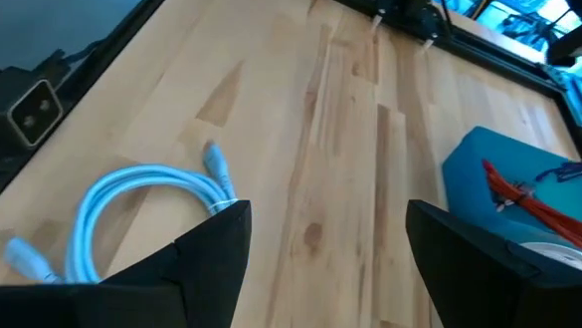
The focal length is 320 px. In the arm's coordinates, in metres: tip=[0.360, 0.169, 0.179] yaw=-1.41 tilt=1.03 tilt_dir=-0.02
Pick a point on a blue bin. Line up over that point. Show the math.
Blue bin: pixel (519, 161)
Where the gripper would land: (249, 317)
Offset right in the image ≈ 0.331 m
Offset up in the image ≈ 0.200 m
Image right, in the arm's axes = (cos(yaw), sin(yaw)) = (cos(-1.41), sin(-1.41)) = (0.160, -0.987)
Image up, in the arm's axes = (-sin(yaw), cos(yaw)) = (0.987, 0.160)
Move = offset right × image right + offset up × image up = 0.331 × (0.160, -0.987) + 0.200 × (0.987, 0.160) = (0.250, -0.295) m
Target = tip + move = (0.360, 0.169) + (0.250, -0.295) = (0.610, -0.126) m
Distance to move = √(0.250² + (-0.295)²) = 0.387 m
Lined up to begin with (within 0.02 m)? 0.387 ≥ 0.02, so no
